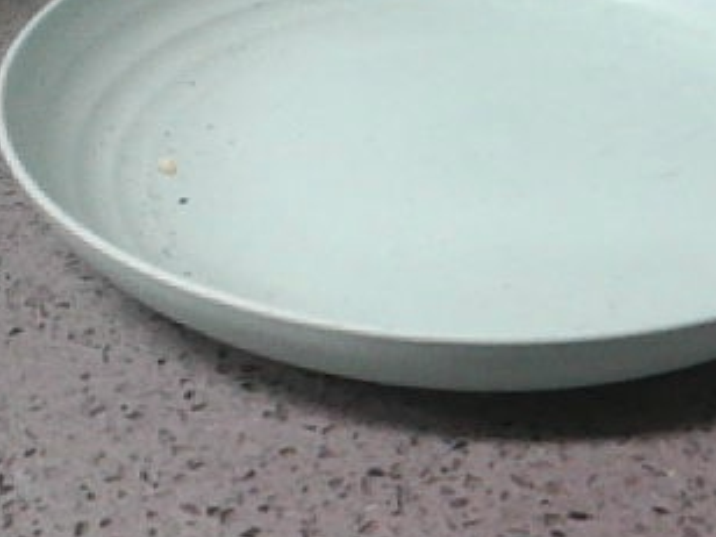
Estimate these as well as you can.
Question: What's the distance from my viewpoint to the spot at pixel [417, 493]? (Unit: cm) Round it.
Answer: Around 18cm.

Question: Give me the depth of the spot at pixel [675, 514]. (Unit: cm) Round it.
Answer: Around 18cm.

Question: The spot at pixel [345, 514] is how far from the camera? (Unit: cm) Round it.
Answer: Around 18cm.

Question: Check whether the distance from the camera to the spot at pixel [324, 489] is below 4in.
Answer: No.

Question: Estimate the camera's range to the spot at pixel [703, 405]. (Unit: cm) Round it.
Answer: Around 20cm.

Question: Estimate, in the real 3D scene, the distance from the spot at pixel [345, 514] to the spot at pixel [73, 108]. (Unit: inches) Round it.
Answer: Around 5in.

